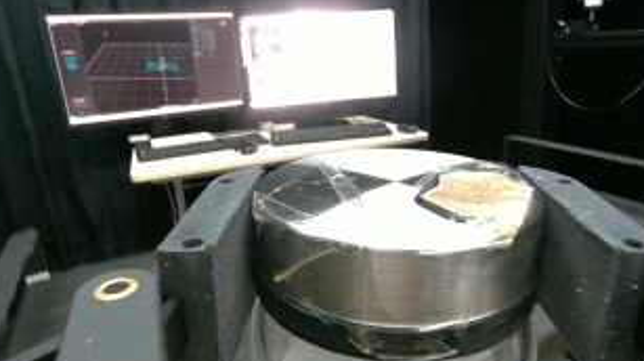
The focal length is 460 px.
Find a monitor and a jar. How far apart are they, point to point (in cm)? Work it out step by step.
Monitor: at (147, 64), depth ≈ 179.2 cm
Jar: at (401, 229), depth ≈ 7.5 cm
Gap across the image ≈ 89.5 cm
Depth gap = 179.2 − 7.5 = 171.7 cm
Straight-line distance = √(gap across the image² + depth gap²) = √(89.5² + 171.7²) = 193.6 cm
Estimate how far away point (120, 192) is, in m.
1.971
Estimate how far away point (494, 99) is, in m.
1.371
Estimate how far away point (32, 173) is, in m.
1.879
